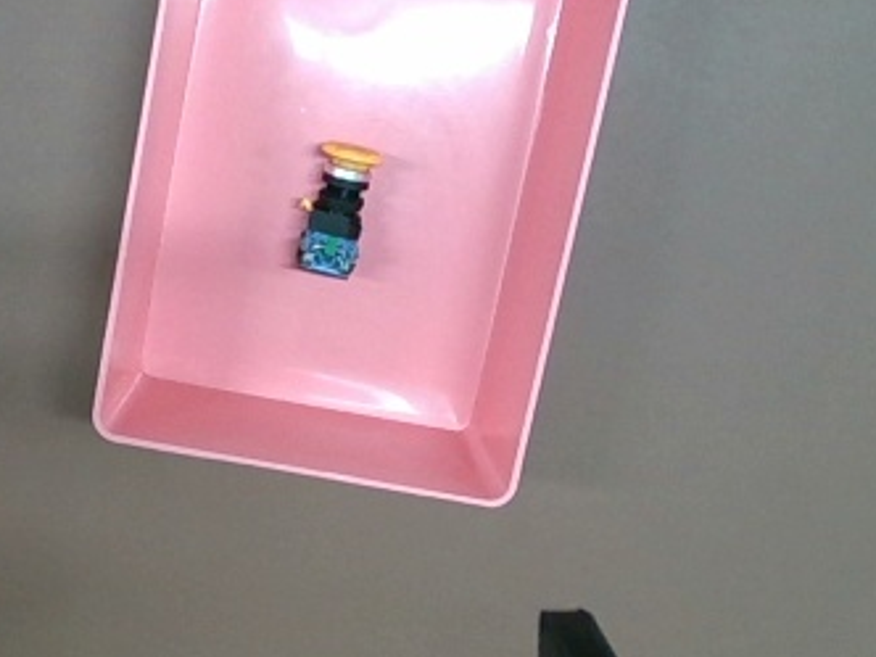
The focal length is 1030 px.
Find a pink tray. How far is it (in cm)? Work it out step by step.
Pixel: (439, 30)
Opposite edges: (137, 140), (574, 226)
Size in the image = √((574 - 137)² + (226 - 140)²) = 445 px
True size ≈ 24.9 cm
Depth = focal length × true size / size in the image = 1030 × 24.9 / 445 = 57.6 cm
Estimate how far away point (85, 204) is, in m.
0.652
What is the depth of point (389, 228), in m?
0.653
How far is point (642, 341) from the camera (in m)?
0.665
